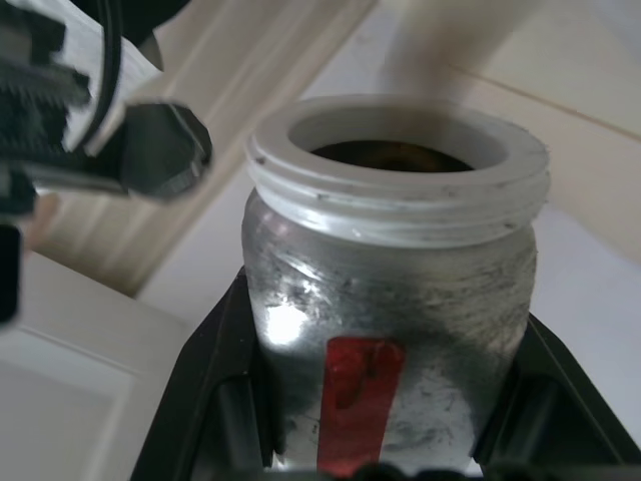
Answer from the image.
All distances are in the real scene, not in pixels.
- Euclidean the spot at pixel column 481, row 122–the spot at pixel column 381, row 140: 17 mm
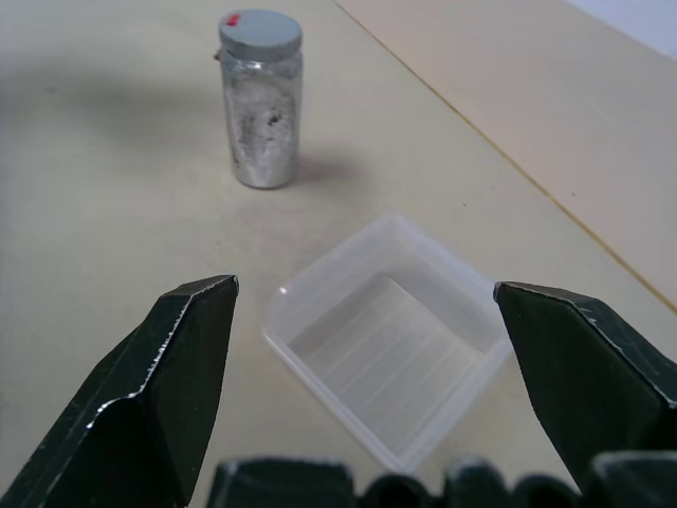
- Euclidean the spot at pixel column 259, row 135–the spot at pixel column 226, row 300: 200 mm
